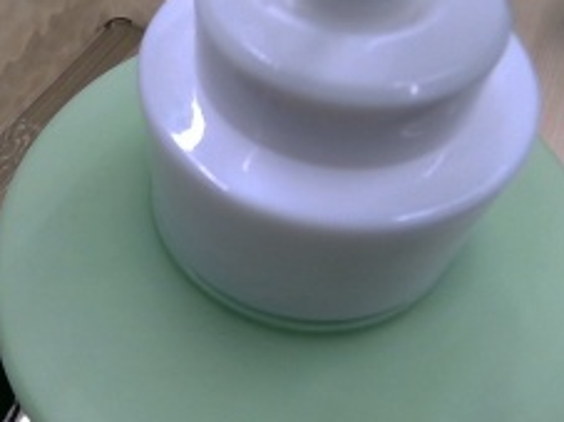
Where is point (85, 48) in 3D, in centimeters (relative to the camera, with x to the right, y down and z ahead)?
(-12.7, -10.5, 33.7)

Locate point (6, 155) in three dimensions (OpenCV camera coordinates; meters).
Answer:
(-0.155, -0.031, 0.289)

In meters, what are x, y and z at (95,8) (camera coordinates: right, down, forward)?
(-0.119, -0.129, 0.332)

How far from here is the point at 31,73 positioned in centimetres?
30.1

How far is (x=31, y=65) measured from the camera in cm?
29.8

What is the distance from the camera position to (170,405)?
58 mm

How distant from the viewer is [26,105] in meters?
0.306

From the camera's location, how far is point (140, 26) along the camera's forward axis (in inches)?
13.92

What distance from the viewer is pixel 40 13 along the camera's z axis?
0.949 feet

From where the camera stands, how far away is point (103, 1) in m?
0.336

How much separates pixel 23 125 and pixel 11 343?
0.275 metres

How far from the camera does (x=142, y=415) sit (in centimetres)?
5.7

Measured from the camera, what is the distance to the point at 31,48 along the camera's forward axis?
0.293 m

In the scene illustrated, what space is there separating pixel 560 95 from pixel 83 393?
0.369 meters
